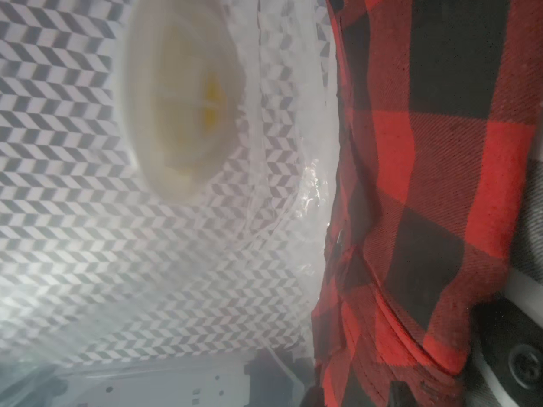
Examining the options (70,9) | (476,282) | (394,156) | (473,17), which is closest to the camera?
(473,17)

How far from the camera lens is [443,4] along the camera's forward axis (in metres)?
0.08

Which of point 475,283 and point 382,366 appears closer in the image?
point 475,283

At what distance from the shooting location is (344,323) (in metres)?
0.18

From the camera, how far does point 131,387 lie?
0.34m

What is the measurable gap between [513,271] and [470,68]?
0.208 feet

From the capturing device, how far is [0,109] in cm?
29.4

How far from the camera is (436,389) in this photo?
0.347 ft

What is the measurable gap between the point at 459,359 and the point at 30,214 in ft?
1.21

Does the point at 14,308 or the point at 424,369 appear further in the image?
the point at 14,308

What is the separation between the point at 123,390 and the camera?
0.34m

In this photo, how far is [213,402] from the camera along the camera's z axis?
34.1 cm

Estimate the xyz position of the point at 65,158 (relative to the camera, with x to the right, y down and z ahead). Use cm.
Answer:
(-18.4, -3.7, 30.6)

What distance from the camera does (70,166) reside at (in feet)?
1.01

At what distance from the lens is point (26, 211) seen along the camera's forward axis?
317 millimetres

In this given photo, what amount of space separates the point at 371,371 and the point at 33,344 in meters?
0.36

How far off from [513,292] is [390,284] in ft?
0.19

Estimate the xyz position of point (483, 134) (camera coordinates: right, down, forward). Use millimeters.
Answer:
(62, -19, 77)

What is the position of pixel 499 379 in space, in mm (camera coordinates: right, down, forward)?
(82, 59, 89)

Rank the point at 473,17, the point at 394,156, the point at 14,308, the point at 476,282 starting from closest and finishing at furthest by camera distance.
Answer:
1. the point at 473,17
2. the point at 476,282
3. the point at 394,156
4. the point at 14,308

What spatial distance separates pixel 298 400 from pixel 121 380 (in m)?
0.20

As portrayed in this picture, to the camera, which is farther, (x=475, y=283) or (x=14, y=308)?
(x=14, y=308)

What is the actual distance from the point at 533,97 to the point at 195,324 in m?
0.37
